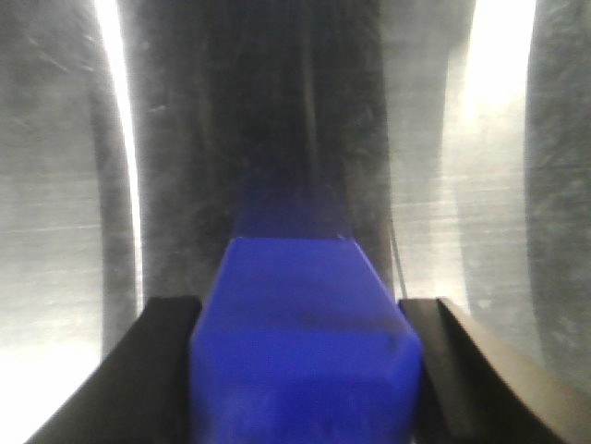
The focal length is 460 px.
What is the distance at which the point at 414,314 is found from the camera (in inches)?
4.04

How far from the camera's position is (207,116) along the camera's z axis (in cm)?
14.3

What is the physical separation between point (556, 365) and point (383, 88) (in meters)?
0.117

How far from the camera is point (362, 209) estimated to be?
15.1cm

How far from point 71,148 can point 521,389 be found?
13.5 centimetres

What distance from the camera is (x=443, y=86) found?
145 millimetres

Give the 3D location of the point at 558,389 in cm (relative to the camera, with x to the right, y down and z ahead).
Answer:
(4.1, 2.9, 7.3)

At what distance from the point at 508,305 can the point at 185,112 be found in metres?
0.127

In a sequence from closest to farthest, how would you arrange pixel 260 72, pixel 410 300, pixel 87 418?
pixel 87 418, pixel 410 300, pixel 260 72

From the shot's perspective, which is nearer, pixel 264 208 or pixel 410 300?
pixel 410 300

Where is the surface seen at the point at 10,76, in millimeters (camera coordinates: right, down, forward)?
(-87, -39, 138)

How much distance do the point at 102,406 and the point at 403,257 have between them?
0.351 feet

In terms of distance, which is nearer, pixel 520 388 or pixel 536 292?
pixel 520 388

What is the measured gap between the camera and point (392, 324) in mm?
85

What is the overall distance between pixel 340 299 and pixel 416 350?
2.0 cm

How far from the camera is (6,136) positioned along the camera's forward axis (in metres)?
0.141

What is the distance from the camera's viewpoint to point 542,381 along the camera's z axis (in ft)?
0.245

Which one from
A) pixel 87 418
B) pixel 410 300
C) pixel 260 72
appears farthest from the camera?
pixel 260 72

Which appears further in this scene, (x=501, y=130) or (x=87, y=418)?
(x=501, y=130)

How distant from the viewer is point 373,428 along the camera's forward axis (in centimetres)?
7.9

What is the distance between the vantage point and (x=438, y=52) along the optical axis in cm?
14.4

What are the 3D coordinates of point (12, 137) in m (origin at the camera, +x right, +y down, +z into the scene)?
(-0.088, -0.021, 0.141)

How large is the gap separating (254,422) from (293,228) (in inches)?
3.12
